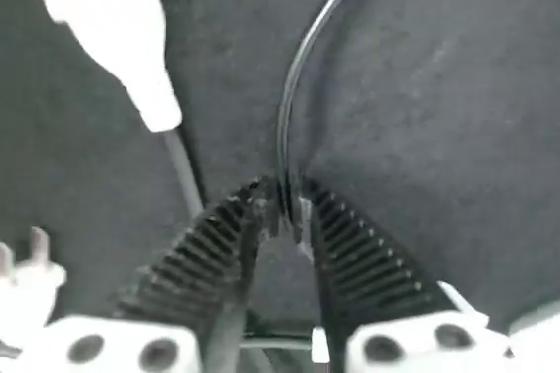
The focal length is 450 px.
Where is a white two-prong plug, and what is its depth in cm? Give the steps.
Pixel: (114, 18)
Edges: (66, 24), (163, 10)
Size in pixels = sqrt((163 - 66)^2 + (24 - 10)^2) = 98 px
Actual size ≈ 2.3 cm
Depth = focal length * actual size / size in pixels = 450 * 2.3 / 98 = 10.6 cm
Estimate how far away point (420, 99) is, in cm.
12.5
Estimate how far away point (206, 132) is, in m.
0.131
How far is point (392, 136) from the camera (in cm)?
13.1
